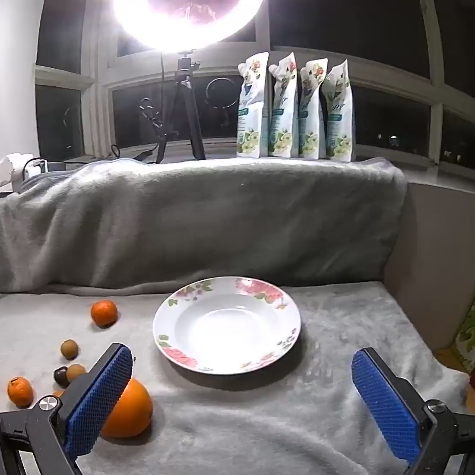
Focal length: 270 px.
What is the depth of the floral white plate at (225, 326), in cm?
32.3
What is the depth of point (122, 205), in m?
0.351
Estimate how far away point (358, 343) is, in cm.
30.4
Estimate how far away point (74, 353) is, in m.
0.287
